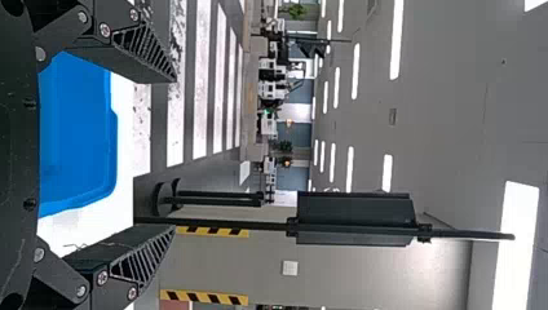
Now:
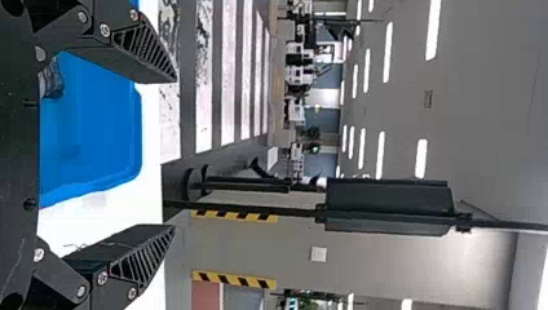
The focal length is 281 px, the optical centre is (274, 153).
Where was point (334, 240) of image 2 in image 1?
[305, 254]
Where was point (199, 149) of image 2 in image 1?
[170, 163]
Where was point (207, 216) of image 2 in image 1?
[177, 231]
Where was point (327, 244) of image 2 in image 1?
[298, 258]
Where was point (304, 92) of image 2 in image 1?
[276, 106]
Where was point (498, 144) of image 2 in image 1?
[454, 159]
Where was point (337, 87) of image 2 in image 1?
[309, 102]
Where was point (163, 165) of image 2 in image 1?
[135, 179]
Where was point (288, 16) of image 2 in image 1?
[262, 33]
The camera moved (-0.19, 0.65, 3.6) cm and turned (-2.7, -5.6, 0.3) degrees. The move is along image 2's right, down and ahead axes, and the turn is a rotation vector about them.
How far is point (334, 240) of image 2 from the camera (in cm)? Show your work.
Same point in image 1: (305, 254)
Lens distortion: small
Without the rotation = (305, 254) rotated by (2.7, 5.6, -0.3) degrees = (333, 240)
Shift in x = 333 - 334 = -1 px, too small to triangulate
Depth by eye ≈ 237.0 cm
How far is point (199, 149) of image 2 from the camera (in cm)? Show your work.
Same point in image 1: (170, 163)
Lens distortion: small
Without the rotation = (170, 163) rotated by (2.7, 5.6, -0.3) degrees = (200, 150)
Shift in x = 200 - 199 = 1 px, too small to triangulate
Depth by eye ≈ 269.3 cm
